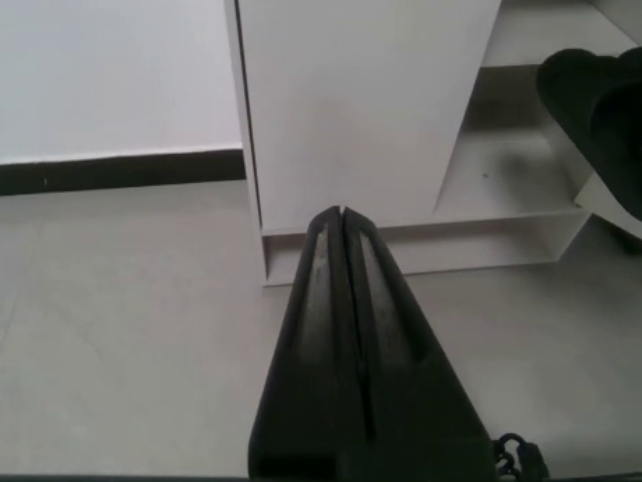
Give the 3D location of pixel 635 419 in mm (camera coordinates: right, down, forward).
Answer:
(474, 269, 688)

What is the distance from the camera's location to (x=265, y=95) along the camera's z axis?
487 mm

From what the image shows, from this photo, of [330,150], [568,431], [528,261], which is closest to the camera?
[330,150]

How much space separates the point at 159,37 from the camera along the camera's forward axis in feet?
2.283

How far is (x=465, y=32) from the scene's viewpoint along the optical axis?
0.467m

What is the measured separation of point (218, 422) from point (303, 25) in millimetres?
531

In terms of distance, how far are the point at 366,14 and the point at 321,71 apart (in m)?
0.071

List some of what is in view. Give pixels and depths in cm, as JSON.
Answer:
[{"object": "black slippers", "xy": [641, 126], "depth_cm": 40.5}]

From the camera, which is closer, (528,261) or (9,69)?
(9,69)

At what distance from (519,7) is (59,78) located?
721 millimetres

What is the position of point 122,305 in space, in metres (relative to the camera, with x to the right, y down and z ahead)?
(-0.336, 0.108, 0.744)

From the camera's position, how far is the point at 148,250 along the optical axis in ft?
2.646

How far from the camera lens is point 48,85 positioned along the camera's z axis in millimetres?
726

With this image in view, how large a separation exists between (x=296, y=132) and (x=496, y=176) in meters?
0.396

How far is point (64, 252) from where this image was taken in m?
0.795

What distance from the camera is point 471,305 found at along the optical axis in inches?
30.86

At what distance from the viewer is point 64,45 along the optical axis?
26.92 inches

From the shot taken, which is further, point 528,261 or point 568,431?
point 528,261
